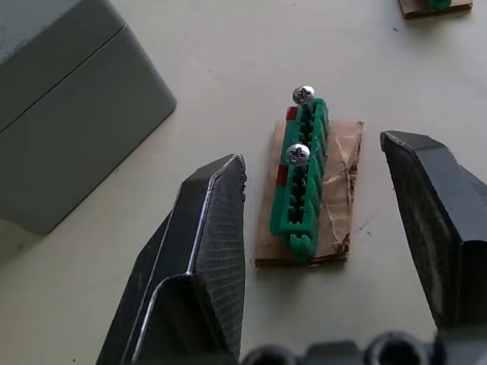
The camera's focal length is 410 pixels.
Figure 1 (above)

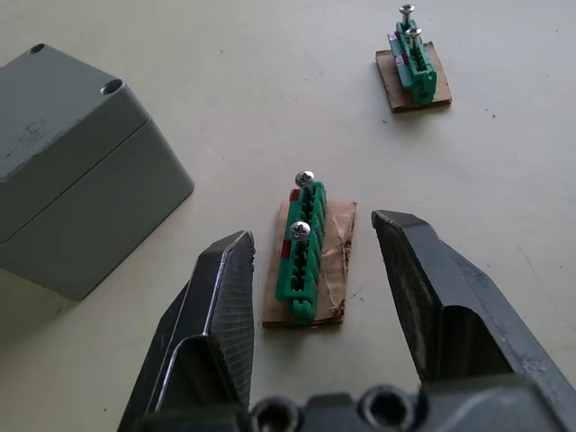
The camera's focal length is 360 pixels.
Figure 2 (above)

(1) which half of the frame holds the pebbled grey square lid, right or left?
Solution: Left
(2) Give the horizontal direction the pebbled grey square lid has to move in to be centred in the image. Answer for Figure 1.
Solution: Right
